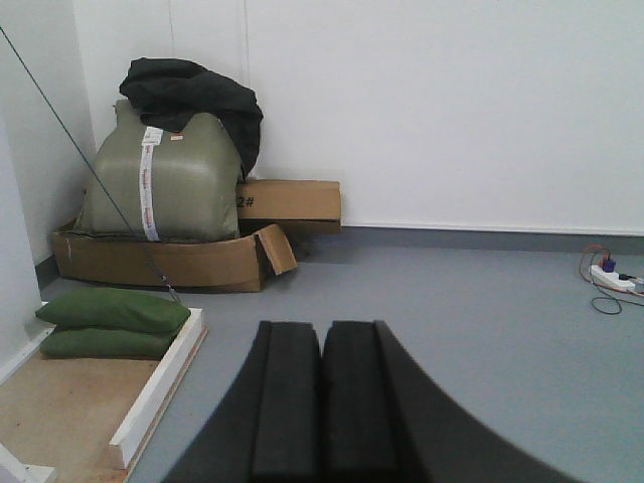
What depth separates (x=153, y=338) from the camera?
61.28 inches

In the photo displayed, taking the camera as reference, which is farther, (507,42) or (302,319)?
(507,42)

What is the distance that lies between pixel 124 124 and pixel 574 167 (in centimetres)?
197.9

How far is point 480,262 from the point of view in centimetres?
232.1

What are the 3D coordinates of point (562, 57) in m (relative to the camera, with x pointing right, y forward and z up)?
(1.022, 2.129, 0.712)

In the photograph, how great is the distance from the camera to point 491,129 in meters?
2.254

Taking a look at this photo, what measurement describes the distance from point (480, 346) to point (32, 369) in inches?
56.00

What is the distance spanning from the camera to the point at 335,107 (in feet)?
7.493

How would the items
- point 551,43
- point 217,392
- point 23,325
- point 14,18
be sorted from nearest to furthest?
point 217,392
point 23,325
point 14,18
point 551,43

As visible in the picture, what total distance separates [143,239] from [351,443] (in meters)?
1.966

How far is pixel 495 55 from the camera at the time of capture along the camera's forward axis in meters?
2.149

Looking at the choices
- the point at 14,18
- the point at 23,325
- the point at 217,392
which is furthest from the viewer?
the point at 14,18

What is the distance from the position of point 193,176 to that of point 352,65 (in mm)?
870

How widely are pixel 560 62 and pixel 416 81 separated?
607mm

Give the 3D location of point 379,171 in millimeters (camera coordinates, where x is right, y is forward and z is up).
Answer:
(277, 2368, 258)

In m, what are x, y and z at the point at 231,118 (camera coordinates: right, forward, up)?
(-0.376, 2.097, 0.452)

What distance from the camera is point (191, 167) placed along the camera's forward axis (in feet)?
6.296

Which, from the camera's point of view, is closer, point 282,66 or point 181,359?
point 181,359

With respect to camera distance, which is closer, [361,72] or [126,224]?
[126,224]

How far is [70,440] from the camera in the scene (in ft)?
4.161

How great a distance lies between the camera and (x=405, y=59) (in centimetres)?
218.8

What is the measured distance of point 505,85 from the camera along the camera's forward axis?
2186mm

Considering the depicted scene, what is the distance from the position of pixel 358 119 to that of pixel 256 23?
0.612 m
